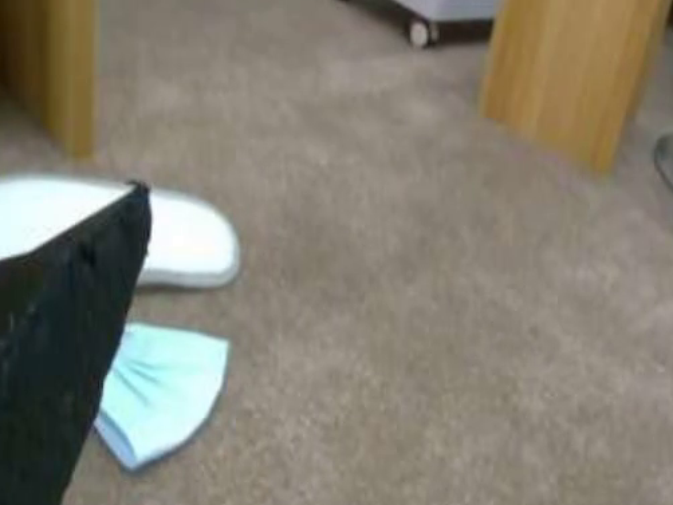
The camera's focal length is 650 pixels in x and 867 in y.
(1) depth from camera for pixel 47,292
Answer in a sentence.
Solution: From where the picture was taken, pixel 47,292 is about 3 inches away.
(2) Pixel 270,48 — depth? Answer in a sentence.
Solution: The distance between the camera and pixel 270,48 comes out to 46 inches.
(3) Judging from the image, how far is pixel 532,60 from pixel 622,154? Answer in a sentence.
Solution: The distance from pixel 532,60 to pixel 622,154 is 9 inches.
